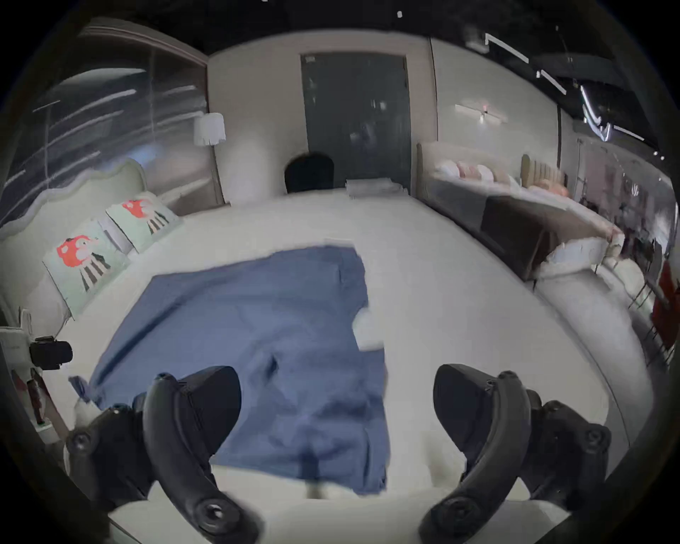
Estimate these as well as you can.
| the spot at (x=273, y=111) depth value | 1969 mm. |
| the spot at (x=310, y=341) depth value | 270 mm. |
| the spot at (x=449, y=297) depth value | 338 mm. |
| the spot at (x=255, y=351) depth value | 257 mm. |
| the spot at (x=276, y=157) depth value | 2305 mm. |
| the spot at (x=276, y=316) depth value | 315 mm. |
